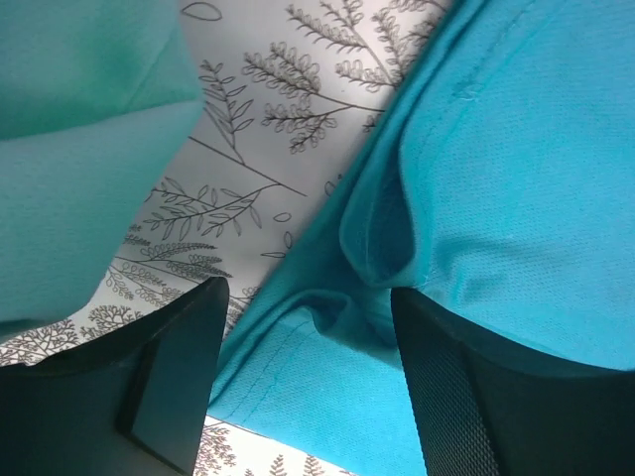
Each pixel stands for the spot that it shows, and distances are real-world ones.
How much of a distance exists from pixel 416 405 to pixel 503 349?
4.2 cm

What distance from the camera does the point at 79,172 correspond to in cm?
9.7

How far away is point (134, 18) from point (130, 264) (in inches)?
3.41

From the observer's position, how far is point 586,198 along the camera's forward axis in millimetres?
142

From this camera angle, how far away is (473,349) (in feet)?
0.266

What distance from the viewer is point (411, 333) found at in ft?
0.390

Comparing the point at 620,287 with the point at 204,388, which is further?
the point at 620,287

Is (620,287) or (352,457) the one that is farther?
(352,457)

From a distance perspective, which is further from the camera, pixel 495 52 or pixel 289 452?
pixel 289 452

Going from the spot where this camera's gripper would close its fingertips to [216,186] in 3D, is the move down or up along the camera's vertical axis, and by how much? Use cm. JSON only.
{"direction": "up", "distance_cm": 3.8}

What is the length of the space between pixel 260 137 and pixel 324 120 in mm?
22

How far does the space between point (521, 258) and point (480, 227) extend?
22 millimetres

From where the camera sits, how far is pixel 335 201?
0.140 meters

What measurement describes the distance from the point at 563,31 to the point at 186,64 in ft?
0.382

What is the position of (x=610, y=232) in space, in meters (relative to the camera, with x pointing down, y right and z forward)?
(-0.004, 0.115, 0.147)

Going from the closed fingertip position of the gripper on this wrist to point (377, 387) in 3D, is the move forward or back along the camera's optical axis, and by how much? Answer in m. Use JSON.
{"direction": "forward", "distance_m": 0.028}

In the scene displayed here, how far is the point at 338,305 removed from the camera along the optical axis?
0.153 meters

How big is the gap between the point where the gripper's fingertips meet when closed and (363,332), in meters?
0.030

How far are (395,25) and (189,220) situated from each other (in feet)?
0.314

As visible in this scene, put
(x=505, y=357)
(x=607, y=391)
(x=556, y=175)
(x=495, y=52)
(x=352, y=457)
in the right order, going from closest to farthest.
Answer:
(x=607, y=391) → (x=505, y=357) → (x=495, y=52) → (x=556, y=175) → (x=352, y=457)

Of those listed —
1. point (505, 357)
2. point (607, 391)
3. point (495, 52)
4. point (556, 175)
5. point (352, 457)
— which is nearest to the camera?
point (607, 391)

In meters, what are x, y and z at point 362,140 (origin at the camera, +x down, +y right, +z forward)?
(-0.035, 0.018, 0.133)

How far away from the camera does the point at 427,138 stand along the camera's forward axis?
0.128 metres

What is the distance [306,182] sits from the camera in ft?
0.456

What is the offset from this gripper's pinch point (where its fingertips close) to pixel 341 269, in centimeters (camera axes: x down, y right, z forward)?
(-0.7, 1.4, 0.1)

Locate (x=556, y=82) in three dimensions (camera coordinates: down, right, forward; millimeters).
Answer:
(-52, 80, 125)

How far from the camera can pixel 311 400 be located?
17.7 centimetres
